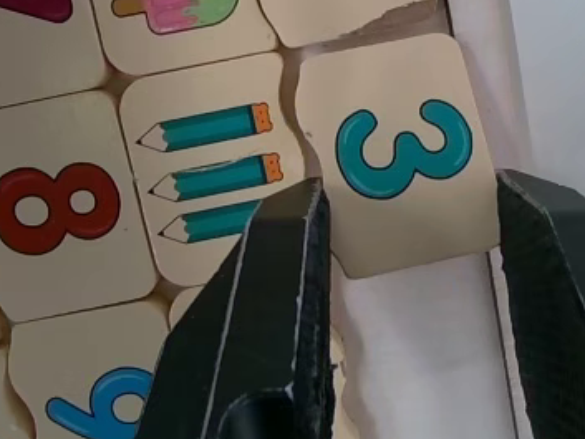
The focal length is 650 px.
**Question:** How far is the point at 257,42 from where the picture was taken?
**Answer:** 10.5 cm

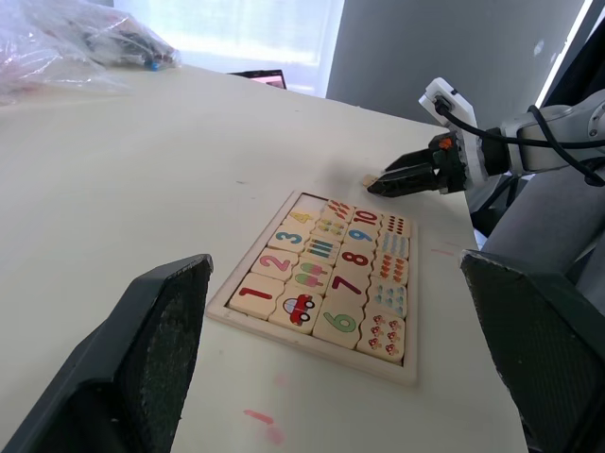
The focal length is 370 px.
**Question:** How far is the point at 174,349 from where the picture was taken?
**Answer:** 7.5 cm

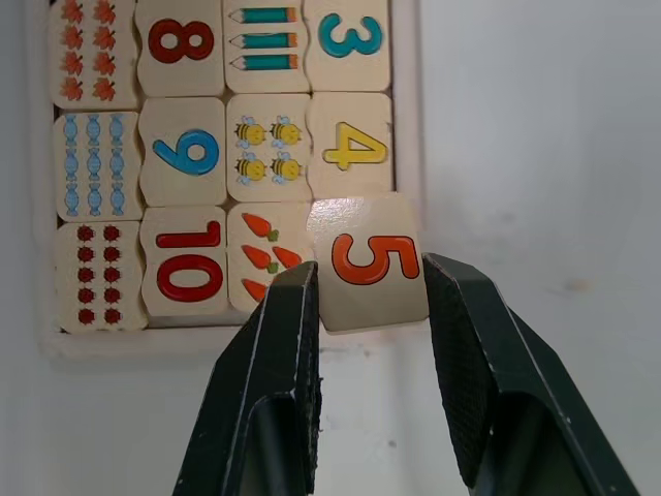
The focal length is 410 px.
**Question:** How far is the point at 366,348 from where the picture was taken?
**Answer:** 14.1 cm

